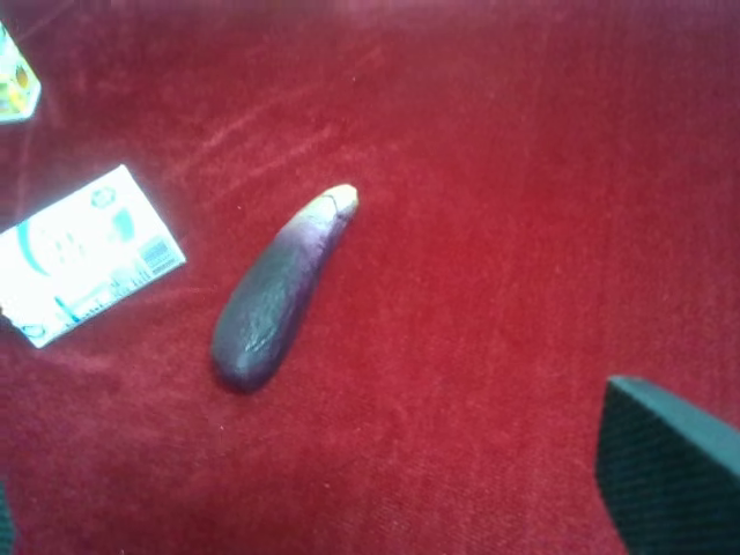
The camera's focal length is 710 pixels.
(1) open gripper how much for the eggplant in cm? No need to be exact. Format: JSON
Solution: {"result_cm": 4}
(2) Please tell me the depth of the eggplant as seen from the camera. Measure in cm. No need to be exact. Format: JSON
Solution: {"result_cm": 40}
